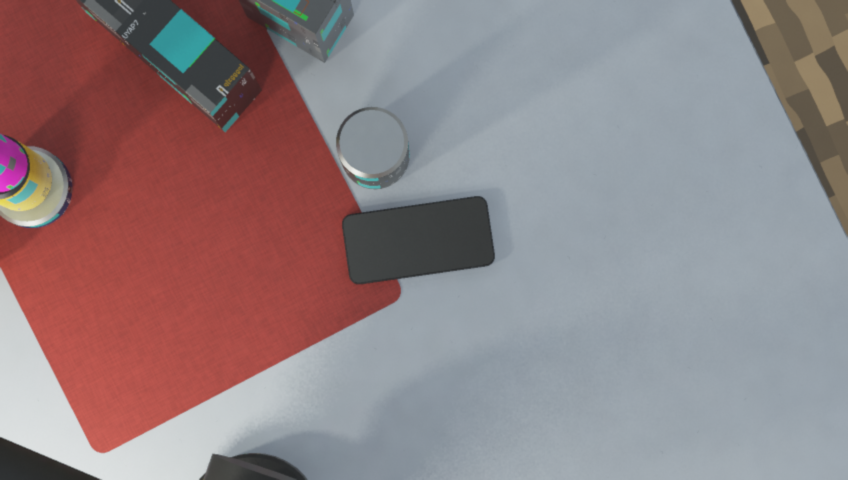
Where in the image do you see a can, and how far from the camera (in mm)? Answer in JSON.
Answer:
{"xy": [373, 147], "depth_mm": 2026}

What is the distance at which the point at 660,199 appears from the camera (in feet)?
6.99

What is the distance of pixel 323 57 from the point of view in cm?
211.1

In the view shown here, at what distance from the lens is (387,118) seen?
202.8 cm

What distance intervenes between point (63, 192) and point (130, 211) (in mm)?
76

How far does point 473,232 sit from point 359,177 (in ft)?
0.50

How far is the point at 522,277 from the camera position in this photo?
2.12 metres

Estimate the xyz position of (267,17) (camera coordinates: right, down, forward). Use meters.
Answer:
(-0.162, -0.231, 2.059)

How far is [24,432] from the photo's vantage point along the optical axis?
211.4 centimetres

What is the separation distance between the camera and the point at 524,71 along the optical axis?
2.14 metres

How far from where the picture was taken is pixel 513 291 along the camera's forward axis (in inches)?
83.56

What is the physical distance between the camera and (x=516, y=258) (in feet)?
6.97

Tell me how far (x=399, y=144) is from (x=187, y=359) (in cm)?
33.3

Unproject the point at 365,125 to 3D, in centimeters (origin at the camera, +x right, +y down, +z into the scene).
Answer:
(-6.0, -11.7, 202.8)

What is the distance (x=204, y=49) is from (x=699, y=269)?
575 millimetres
